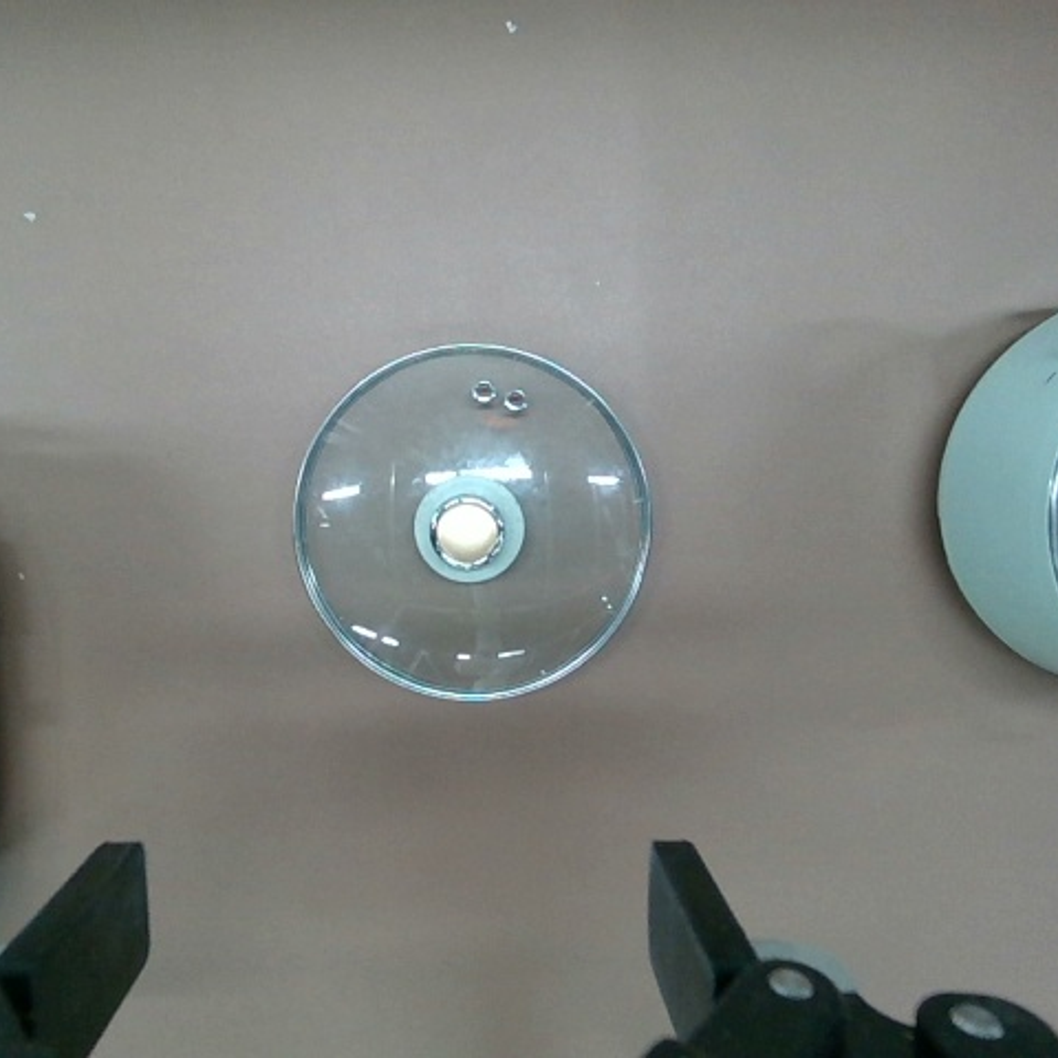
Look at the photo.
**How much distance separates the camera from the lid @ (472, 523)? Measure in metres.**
That's 0.517 m.

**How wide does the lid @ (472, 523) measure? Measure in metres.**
It measures about 0.235 m.

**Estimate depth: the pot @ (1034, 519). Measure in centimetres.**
Its depth is about 44.8 cm.

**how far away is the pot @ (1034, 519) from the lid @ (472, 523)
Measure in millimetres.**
Roughly 304 mm.

